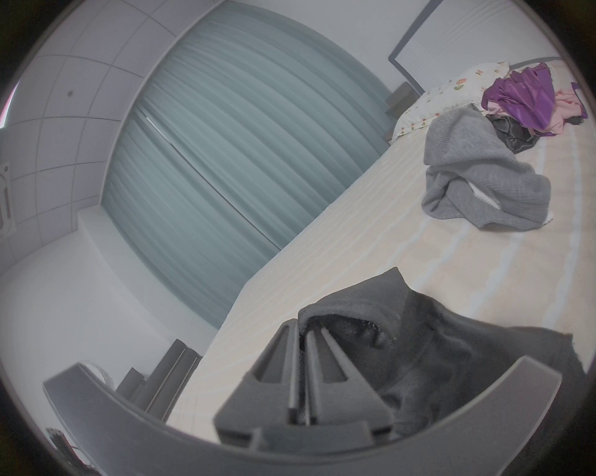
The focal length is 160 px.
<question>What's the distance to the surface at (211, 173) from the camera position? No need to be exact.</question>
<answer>Approx. 50 inches</answer>
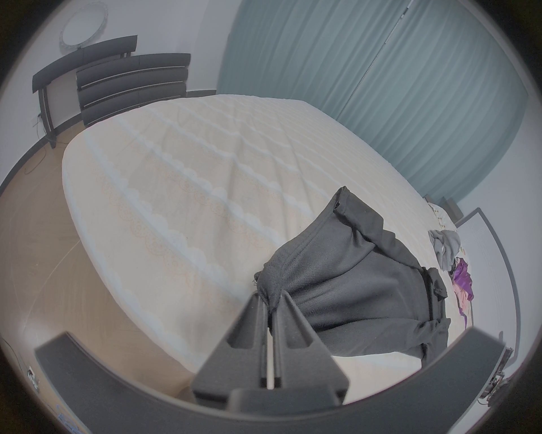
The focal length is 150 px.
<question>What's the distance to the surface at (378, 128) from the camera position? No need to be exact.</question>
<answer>Approx. 42 inches</answer>
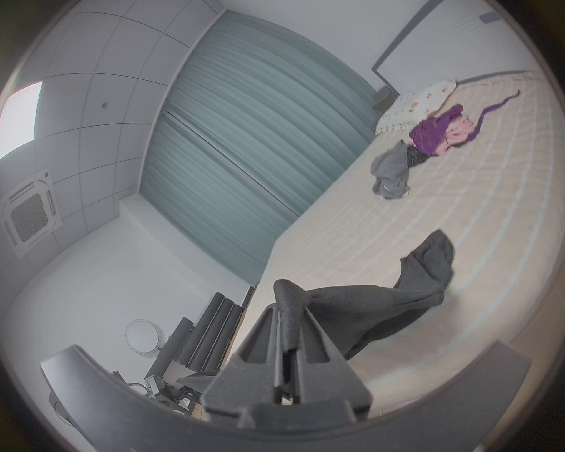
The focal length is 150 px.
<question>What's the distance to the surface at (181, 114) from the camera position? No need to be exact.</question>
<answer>Approx. 60 inches</answer>
